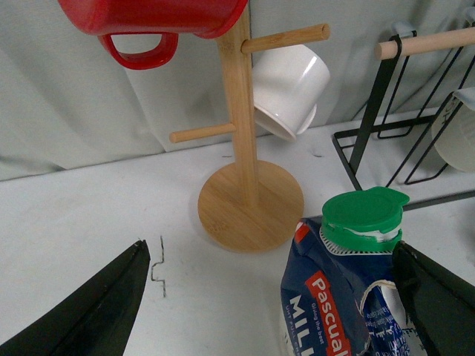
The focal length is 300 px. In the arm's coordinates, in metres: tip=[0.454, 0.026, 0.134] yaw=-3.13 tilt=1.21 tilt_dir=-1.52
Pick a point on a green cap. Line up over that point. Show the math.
Green cap: at (361, 219)
Spot straight below the gripper: (266, 354)
Gap right in the image ≈ 0.040 m
Gap up in the image ≈ 0.017 m
Image right, in the arm's axes = (cos(yaw), sin(yaw)) = (cos(-3.13), sin(-3.13)) = (-1.000, -0.012)
Image up, in the arm's axes = (-sin(yaw), cos(yaw)) = (0.012, -1.000)
Move = gap right · image right + gap up · image up = 0.040 · (-1.000, -0.012) + 0.017 · (0.012, -1.000) = (-0.040, -0.017) m
Goal = tip + move = (0.454, 0.026) + (-0.040, -0.017) = (0.414, 0.009) m
Distance to move = √((-0.040)² + (-0.017)²) = 0.043 m
Lined up to begin with (within 0.02 m)? 0.043 ≥ 0.02, so no
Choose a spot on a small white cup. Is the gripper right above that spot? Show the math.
Small white cup: at (291, 76)
Spot straight below the gripper: (266, 354)
Gap right in the image ≈ 0.030 m
Gap up in the image ≈ 0.177 m
Image right, in the arm's axes = (cos(yaw), sin(yaw)) = (cos(-3.13), sin(-3.13)) = (-1.000, -0.012)
Image up, in the arm's axes = (-sin(yaw), cos(yaw)) = (0.012, -1.000)
Move = gap right · image right + gap up · image up = 0.030 · (-1.000, -0.012) + 0.177 · (0.012, -1.000) = (-0.028, -0.177) m
Goal = tip + move = (0.454, 0.026) + (-0.028, -0.177) = (0.426, -0.151) m
Distance to move = √((-0.028)² + (-0.177)²) = 0.179 m
Lined up (within 0.02 m)? 0.179 ≥ 0.02, so no
